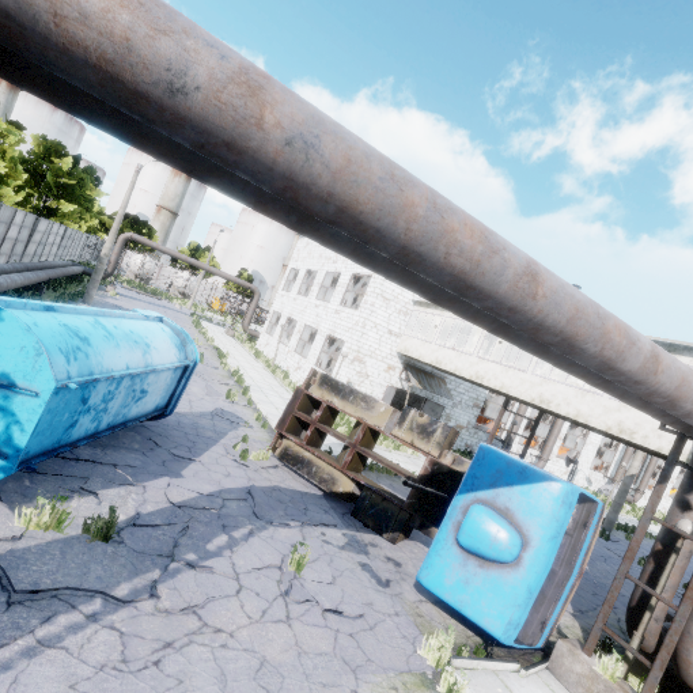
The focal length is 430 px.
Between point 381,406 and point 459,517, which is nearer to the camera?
point 459,517

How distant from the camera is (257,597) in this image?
6.51 m

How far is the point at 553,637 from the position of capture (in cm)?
852

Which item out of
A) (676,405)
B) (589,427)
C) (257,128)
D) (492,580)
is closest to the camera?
(257,128)

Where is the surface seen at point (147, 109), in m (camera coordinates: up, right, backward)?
(1.24, -1.03, -2.41)

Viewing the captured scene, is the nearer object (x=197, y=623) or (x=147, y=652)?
(x=147, y=652)

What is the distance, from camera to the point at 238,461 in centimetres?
1149

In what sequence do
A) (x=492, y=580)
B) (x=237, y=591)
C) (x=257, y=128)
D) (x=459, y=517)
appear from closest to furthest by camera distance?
(x=257, y=128) < (x=237, y=591) < (x=492, y=580) < (x=459, y=517)

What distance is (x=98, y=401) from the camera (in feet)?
25.7

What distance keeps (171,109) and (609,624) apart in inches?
535

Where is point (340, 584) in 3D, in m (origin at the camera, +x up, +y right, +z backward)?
(-4.28, -0.09, -7.63)

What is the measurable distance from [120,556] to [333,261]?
1015 inches

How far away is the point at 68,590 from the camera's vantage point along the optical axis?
17.7ft

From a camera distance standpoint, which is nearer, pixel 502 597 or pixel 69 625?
pixel 69 625

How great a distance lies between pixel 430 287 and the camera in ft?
13.7

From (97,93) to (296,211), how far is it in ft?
4.85

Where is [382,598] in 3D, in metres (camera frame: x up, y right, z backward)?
(-4.59, 0.67, -7.68)

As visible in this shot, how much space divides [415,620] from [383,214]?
731cm

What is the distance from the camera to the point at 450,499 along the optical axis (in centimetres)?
977

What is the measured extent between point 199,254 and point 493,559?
8279 cm

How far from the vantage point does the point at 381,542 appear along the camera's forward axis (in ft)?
32.7

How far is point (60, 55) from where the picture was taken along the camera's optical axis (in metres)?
2.22

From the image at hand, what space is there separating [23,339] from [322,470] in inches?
296
